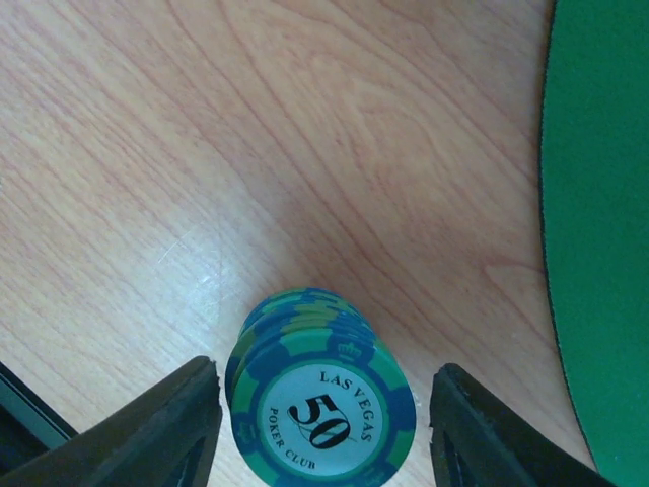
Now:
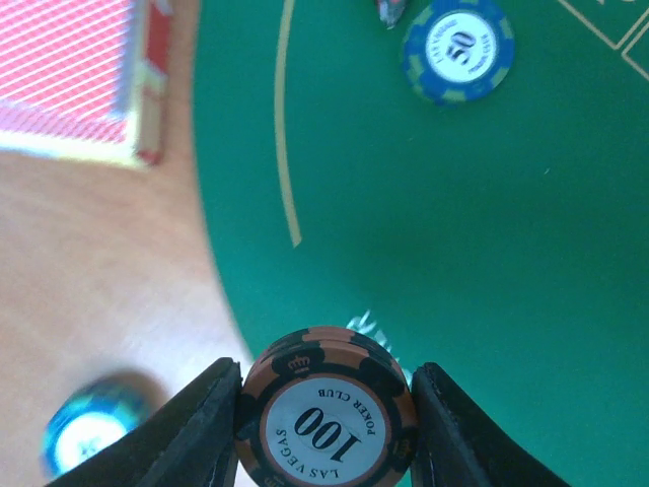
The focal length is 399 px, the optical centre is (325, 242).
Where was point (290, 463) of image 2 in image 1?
moved
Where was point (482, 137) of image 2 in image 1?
out of view
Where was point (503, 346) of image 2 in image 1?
out of view
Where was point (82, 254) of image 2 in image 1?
[333, 85]
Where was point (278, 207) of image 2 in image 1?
out of view
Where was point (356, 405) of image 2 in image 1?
moved
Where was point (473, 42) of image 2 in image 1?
out of view
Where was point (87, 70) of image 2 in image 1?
out of view
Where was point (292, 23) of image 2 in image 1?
out of view
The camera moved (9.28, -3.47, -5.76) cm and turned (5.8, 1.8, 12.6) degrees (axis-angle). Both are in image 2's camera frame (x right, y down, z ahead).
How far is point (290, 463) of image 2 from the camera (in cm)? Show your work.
Match in image 1: it moved, so can't triangulate
Depth ≈ 8.3 cm
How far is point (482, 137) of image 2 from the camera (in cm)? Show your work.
Match in image 1: out of view, so can't triangulate
Depth ≈ 16.1 cm
